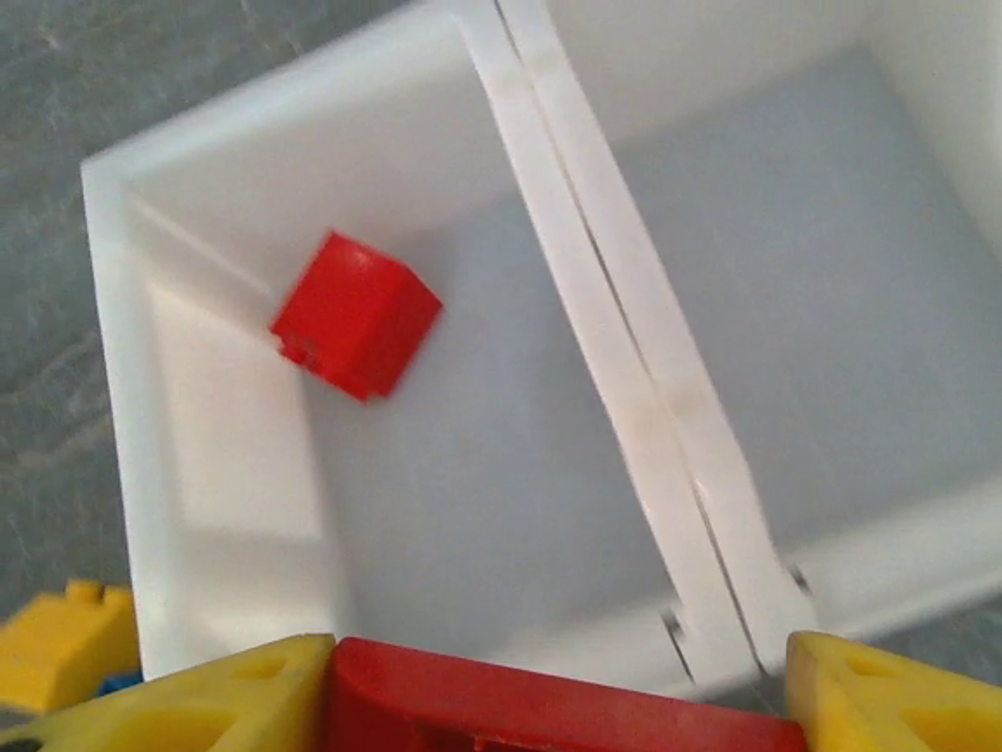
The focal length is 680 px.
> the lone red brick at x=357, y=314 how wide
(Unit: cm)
4.2
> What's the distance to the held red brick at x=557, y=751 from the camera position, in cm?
7.0
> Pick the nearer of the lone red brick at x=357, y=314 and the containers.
containers
